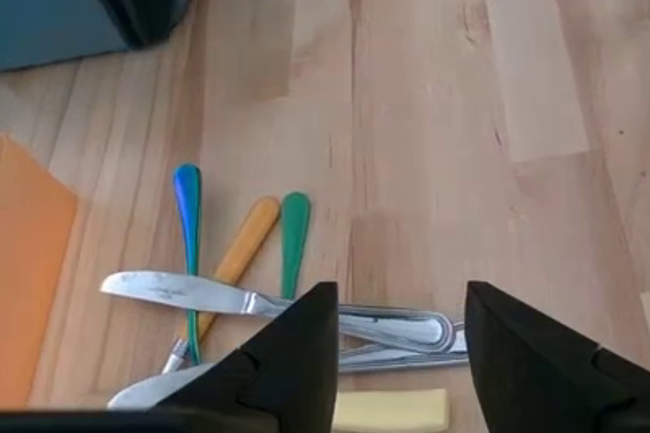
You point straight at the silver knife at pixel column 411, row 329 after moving 0.6 inches to the right and 3.3 inches down.
